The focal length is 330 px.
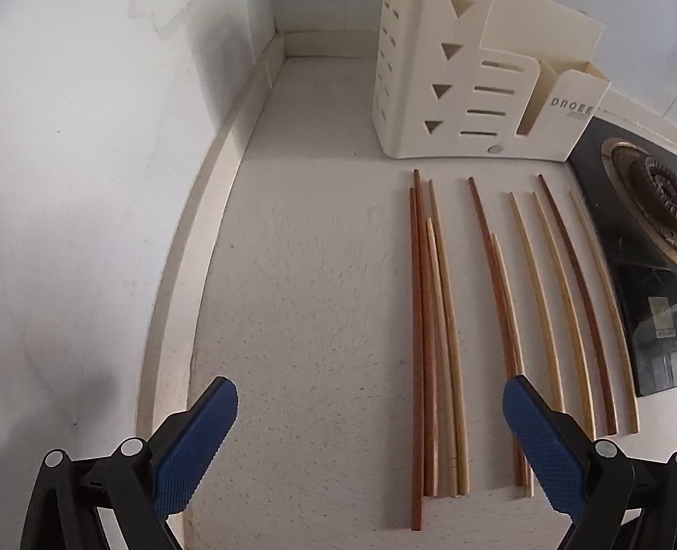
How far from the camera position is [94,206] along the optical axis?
0.116 metres

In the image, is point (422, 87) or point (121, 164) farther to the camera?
point (422, 87)

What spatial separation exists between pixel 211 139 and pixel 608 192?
39.2 cm

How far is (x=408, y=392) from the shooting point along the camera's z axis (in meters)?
0.186

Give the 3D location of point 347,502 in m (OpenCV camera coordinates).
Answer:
(0.003, 0.132, 0.156)

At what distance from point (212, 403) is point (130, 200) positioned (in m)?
0.121

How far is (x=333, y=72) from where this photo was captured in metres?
0.357

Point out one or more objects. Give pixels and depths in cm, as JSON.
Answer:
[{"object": "cream utensil holder", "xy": [477, 82], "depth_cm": 20.0}, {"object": "white counter", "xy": [301, 311], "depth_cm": 21.2}]

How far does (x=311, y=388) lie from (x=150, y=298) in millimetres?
112

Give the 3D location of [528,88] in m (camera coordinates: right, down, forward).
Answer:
(0.150, -0.156, 0.201)

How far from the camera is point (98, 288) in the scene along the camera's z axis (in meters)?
0.124

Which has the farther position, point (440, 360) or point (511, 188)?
point (511, 188)

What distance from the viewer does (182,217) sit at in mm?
205

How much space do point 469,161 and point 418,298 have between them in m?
0.154

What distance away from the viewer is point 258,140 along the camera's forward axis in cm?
29.4

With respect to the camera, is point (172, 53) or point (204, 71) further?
point (204, 71)

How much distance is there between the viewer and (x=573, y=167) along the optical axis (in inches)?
10.64

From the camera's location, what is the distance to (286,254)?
232 mm
